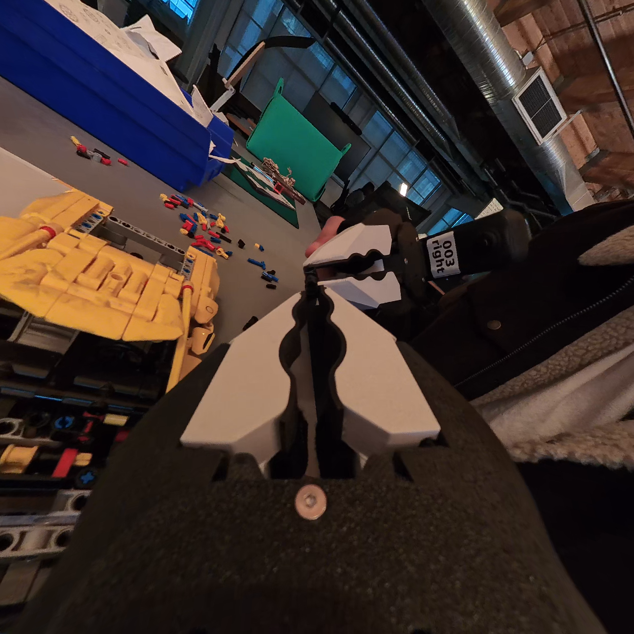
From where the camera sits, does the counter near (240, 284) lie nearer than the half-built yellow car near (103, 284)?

no

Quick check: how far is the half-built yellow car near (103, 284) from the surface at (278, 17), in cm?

742 centimetres

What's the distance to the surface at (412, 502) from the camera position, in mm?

50 millimetres

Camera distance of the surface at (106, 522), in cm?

5 centimetres

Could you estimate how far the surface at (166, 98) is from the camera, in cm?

34 centimetres

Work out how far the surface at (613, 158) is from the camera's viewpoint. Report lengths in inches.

140 inches

